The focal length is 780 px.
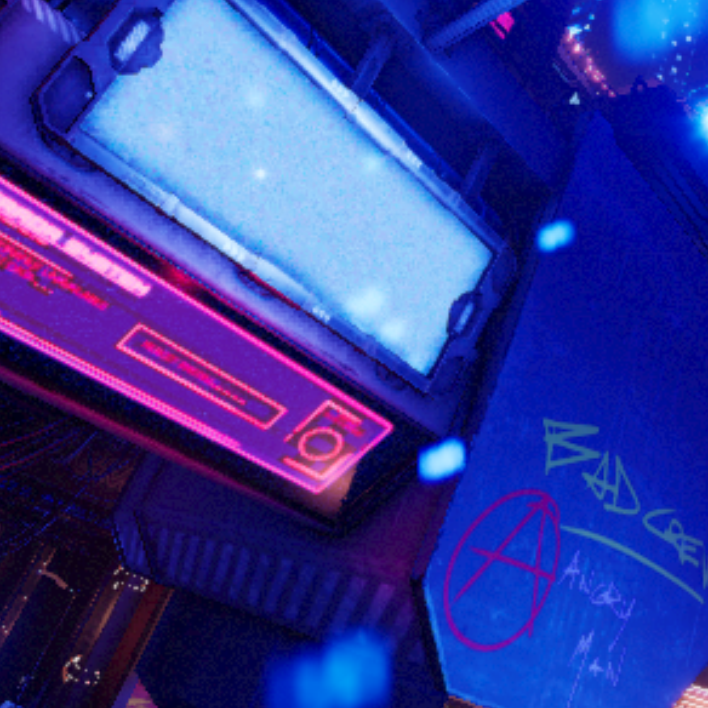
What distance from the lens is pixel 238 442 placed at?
22.9ft

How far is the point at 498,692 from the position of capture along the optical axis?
281 inches

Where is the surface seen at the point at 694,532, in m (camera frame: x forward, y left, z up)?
(9.32, -4.36, -2.28)

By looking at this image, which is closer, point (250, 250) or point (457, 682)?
point (250, 250)

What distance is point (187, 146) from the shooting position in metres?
5.51

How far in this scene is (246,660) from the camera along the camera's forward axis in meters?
9.43

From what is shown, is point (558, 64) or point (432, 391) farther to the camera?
point (558, 64)

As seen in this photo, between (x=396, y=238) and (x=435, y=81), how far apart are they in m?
1.90

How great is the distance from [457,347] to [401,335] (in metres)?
0.55

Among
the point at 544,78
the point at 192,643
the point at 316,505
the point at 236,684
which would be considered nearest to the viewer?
the point at 316,505

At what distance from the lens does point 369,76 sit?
678 cm

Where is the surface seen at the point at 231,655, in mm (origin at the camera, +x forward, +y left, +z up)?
(9687, 1330, -3528)

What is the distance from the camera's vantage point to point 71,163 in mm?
5402

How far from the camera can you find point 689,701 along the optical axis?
19049 millimetres

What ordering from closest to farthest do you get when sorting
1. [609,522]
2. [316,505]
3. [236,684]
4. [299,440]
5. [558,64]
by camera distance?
[299,440] → [316,505] → [609,522] → [236,684] → [558,64]

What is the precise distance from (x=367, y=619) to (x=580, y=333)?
11.8ft

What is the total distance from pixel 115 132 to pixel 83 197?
49cm

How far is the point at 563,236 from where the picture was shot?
7.94 m

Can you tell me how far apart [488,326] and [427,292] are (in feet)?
4.45

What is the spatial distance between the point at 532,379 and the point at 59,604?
38298 mm

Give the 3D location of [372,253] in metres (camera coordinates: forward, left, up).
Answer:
(6.34, -0.19, 0.82)

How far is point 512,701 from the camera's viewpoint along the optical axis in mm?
7243

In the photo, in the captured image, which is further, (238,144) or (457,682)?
(457,682)
